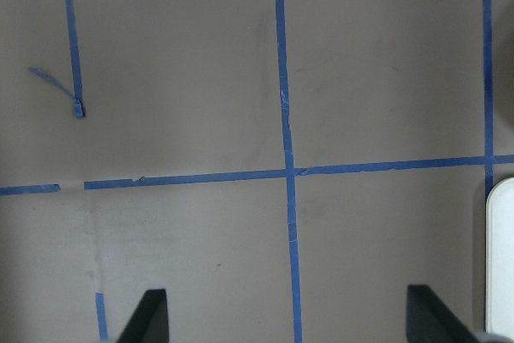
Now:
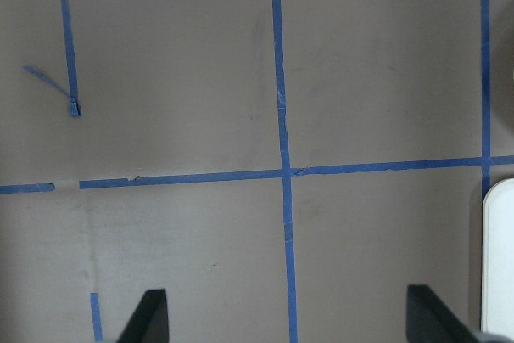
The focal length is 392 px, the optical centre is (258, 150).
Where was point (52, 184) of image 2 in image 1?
[57, 185]
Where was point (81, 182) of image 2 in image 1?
[85, 183]
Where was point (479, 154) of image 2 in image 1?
[482, 153]
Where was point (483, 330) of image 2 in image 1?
[488, 331]
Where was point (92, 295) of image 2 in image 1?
[97, 295]
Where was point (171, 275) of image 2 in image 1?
[176, 275]
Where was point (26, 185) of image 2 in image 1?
[31, 186]
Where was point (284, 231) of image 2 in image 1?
[288, 231]
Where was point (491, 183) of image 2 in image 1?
[494, 182]
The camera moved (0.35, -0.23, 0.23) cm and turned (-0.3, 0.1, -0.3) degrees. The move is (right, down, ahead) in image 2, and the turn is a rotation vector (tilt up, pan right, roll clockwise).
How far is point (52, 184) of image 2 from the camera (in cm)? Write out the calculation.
In image 1: (57, 185)
Lens distortion: small
Without the rotation = (57, 185) rotated by (0.3, -0.1, 0.3) degrees = (56, 182)
Disparity in x = 56 - 52 = 4 px, too small to triangulate
Estimated depth ~ 47.5 cm
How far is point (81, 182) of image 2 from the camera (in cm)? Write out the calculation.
In image 1: (85, 183)
Lens distortion: small
Without the rotation = (85, 183) rotated by (0.3, -0.1, 0.3) degrees = (84, 180)
Disparity in x = 84 - 81 = 3 px, too small to triangulate
Estimated depth ~ 47.4 cm
